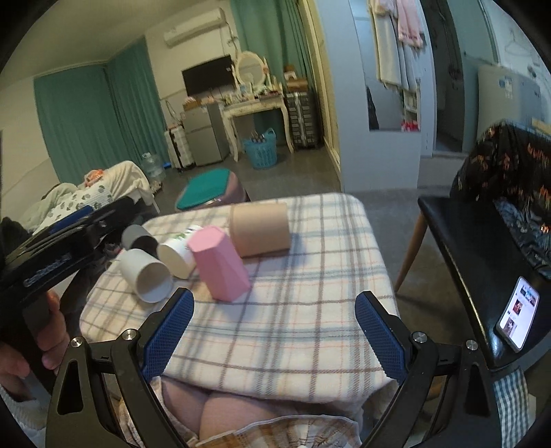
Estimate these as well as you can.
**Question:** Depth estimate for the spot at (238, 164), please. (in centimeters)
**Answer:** Depth: 242.7 cm.

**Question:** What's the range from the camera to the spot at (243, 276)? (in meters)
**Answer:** Close to 0.286 m.

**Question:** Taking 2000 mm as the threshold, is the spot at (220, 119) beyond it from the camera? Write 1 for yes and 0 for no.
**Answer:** 1

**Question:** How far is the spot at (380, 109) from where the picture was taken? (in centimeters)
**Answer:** About 106.6 cm.

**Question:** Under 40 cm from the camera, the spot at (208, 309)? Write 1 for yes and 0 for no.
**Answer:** 1

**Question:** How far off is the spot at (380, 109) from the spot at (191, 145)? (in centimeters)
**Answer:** Around 232.3 cm.

